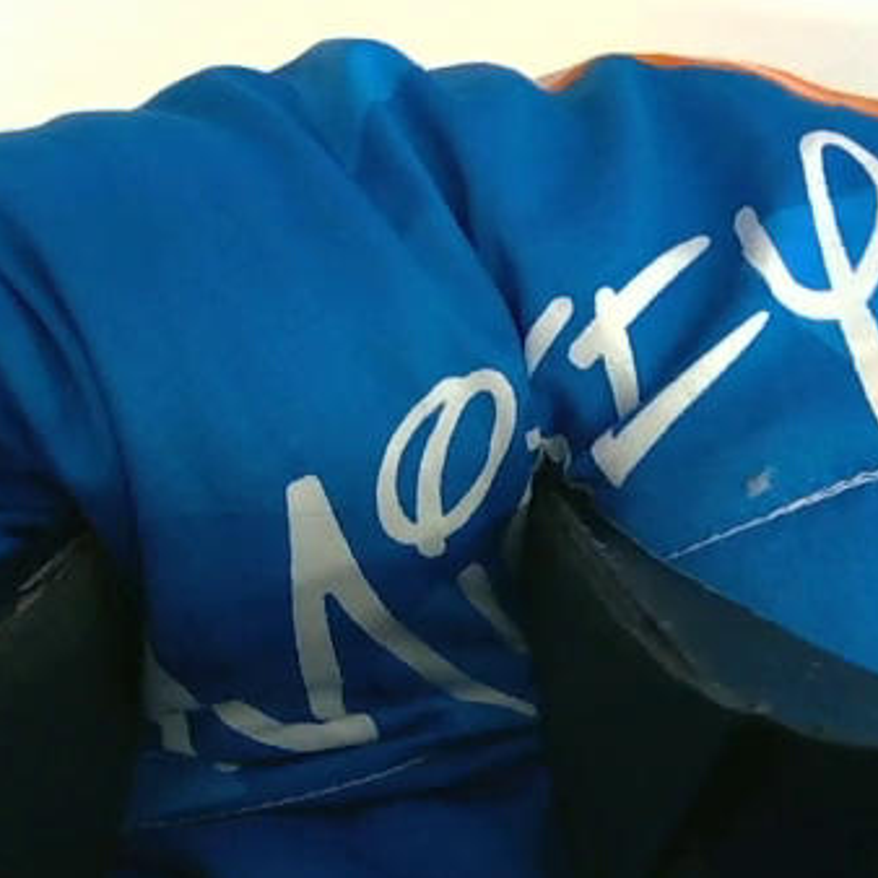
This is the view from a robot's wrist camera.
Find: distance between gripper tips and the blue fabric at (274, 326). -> ~37 millimeters.
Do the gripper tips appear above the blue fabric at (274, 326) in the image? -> No.
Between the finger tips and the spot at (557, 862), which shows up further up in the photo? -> The finger tips.
